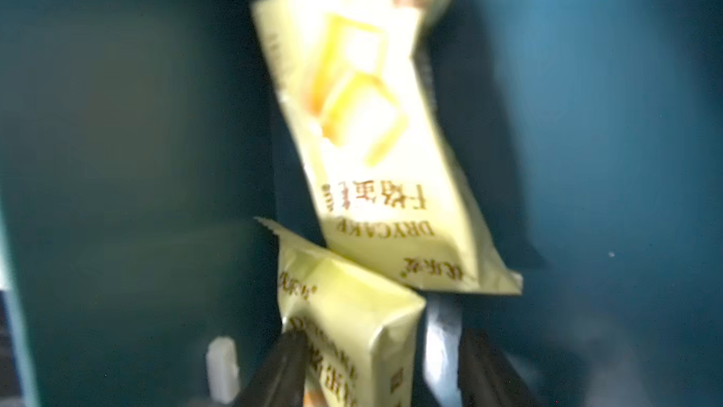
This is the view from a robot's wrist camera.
Is the pale yellow packet @ (339, 28) less than 19 centimetres from where the fingers end?
(A) No
(B) Yes

B

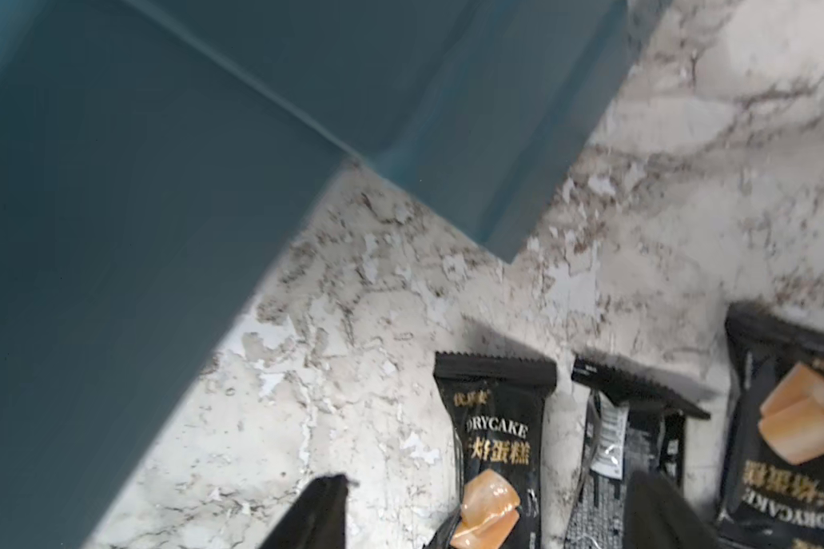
Is the black cookie packet @ (801, 375) less than 8 centimetres from where the fingers end?
(A) No
(B) Yes

A

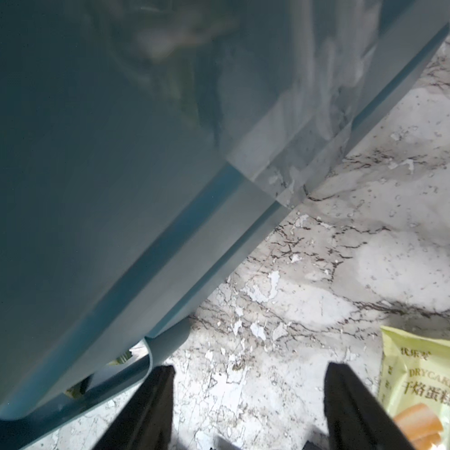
Is the pale yellow cookie packet @ (423, 371) less than 8 centimetres from where the fingers end?
(A) No
(B) Yes

A

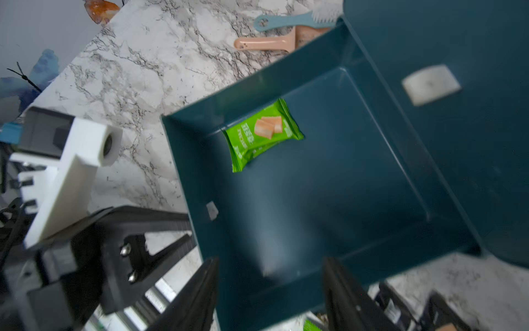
Is the blue brush @ (267, 22) less than 25 centimetres from where the fingers end?
(A) No
(B) Yes

A

